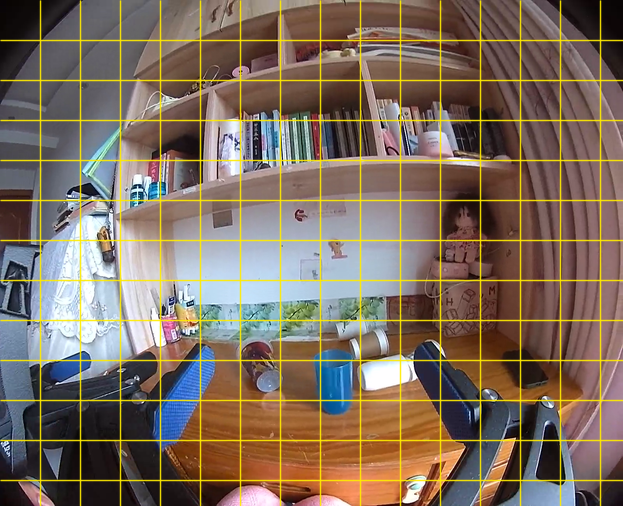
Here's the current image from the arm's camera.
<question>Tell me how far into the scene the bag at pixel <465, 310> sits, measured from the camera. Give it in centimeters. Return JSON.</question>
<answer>{"value_cm": 58.0}</answer>
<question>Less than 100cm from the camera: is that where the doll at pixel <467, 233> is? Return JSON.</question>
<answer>{"value": true}</answer>
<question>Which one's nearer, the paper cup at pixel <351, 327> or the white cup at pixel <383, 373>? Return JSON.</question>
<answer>{"value": "white cup"}</answer>
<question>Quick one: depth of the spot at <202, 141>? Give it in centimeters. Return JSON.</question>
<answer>{"value_cm": 71.3}</answer>
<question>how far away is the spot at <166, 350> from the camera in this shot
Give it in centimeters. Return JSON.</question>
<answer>{"value_cm": 64.4}</answer>
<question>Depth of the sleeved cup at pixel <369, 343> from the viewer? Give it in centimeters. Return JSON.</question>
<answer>{"value_cm": 54.0}</answer>
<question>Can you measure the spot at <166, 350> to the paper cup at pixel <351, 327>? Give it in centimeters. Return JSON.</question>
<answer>{"value_cm": 59.7}</answer>
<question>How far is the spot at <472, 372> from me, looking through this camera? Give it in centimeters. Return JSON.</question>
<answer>{"value_cm": 40.1}</answer>
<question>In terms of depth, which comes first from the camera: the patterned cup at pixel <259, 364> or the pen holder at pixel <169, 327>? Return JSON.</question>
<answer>{"value": "patterned cup"}</answer>
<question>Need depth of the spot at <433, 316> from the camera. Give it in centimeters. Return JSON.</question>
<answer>{"value_cm": 71.7}</answer>
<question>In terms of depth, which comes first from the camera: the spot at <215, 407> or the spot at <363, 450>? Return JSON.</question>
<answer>{"value": "spot at <363, 450>"}</answer>
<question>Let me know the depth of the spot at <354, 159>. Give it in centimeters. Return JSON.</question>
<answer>{"value_cm": 43.2}</answer>
